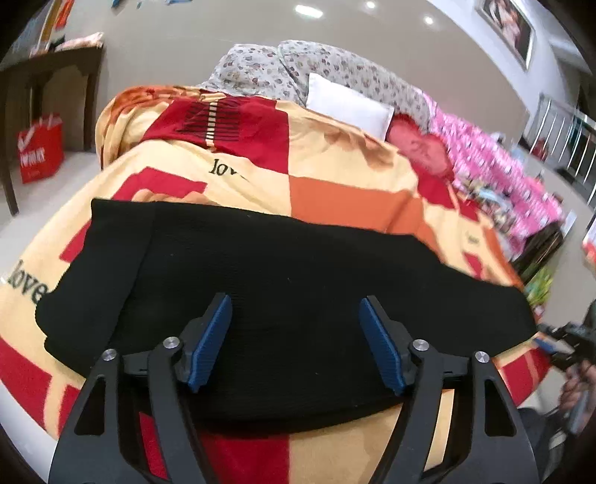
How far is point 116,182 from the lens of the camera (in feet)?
0.573

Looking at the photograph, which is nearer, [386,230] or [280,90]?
[386,230]

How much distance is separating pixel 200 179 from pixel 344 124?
44.8 centimetres

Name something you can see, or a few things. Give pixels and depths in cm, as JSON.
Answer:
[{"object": "white pillow", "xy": [348, 102], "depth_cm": 78.8}, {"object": "black pants", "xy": [282, 275], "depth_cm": 13.5}, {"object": "checked blanket", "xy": [350, 197], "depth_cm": 29.1}]

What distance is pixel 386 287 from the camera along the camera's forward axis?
157 millimetres

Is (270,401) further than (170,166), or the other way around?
(170,166)

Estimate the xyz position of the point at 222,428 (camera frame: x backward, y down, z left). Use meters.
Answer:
(-0.075, 0.084, 0.033)

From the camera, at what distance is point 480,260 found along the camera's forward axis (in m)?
0.347

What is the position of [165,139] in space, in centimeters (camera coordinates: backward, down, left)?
(-27.4, -15.5, 19.1)

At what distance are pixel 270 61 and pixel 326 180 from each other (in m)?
0.824

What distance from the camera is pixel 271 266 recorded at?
13.6 cm

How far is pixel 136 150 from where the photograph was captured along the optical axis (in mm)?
228

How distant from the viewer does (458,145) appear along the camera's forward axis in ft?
3.402

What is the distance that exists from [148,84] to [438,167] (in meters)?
1.639

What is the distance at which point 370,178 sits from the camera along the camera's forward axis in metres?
0.337

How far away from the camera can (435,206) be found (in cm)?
37.4

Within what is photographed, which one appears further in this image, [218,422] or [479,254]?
[479,254]

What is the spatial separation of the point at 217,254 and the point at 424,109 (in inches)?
51.13
